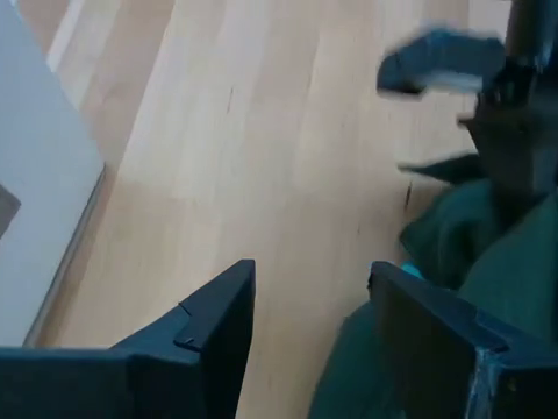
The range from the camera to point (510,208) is 20 cm.
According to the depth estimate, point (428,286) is 9 cm from the camera.
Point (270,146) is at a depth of 32 cm.
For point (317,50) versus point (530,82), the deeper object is point (317,50).
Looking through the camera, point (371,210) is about 31 cm away.
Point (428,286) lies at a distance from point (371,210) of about 23 cm.
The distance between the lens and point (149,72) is 33 cm.
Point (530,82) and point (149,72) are 29 cm apart.
